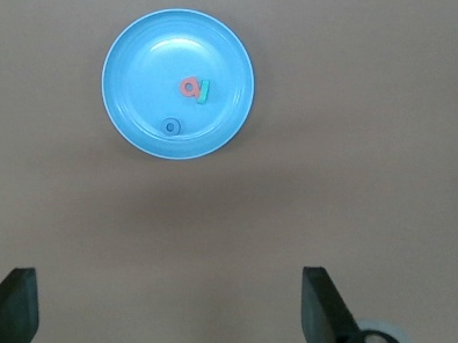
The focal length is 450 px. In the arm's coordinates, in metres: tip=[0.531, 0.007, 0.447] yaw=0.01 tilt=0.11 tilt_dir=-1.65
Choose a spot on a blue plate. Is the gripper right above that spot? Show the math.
Blue plate: at (179, 84)
Going straight down, the gripper lands at: (194, 87)
Error right in the picture: about -0.021 m
Error up in the picture: about 0.005 m
Picture right, in the arm's axes = (cos(yaw), sin(yaw)) = (cos(0.01), sin(0.01)) = (1.000, 0.010)
Picture up, in the arm's axes = (-sin(yaw), cos(yaw)) = (-0.010, 1.000)
Move = error right * picture right + error up * picture up = -0.021 * (1.000, 0.010) + 0.005 * (-0.010, 1.000) = (-0.021, 0.005) m
Goal = tip + move = (0.531, 0.007) + (-0.021, 0.005) = (0.510, 0.012) m
Distance to move = sqrt((-0.021)^2 + 0.005^2) = 0.022 m
Lined up (within 0.02 m)? 0.022 >= 0.02, so no
